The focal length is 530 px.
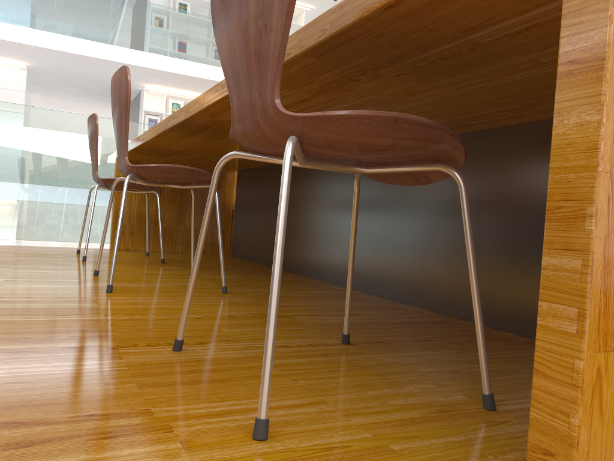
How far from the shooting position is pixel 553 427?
459 mm

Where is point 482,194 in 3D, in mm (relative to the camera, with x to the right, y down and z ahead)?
(504, -104, 1524)

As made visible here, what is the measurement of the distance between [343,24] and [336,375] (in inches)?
22.3

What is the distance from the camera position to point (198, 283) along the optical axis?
1971 millimetres

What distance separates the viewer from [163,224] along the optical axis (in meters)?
3.37

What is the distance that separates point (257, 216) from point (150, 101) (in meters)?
6.97

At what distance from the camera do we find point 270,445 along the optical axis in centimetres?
59

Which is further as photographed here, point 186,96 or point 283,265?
point 186,96

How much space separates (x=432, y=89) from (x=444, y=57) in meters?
0.22

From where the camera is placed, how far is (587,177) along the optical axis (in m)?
0.44

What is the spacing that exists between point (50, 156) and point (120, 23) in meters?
5.36

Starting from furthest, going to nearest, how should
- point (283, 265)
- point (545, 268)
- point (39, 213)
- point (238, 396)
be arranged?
point (39, 213) → point (283, 265) → point (238, 396) → point (545, 268)

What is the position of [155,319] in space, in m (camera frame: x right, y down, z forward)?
(-0.36, 0.21, 1.25)

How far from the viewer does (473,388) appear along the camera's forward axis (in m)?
0.88

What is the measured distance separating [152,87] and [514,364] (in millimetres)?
8885

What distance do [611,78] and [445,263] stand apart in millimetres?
1241

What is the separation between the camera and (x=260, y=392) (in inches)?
24.3

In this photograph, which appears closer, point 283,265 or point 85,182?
point 283,265

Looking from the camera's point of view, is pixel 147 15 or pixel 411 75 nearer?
pixel 411 75

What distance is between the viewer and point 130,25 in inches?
304

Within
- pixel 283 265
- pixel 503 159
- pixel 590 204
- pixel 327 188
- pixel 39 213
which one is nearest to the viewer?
pixel 590 204

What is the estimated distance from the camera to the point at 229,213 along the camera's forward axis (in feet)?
11.7

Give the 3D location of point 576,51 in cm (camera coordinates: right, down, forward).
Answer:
(23, -16, 46)
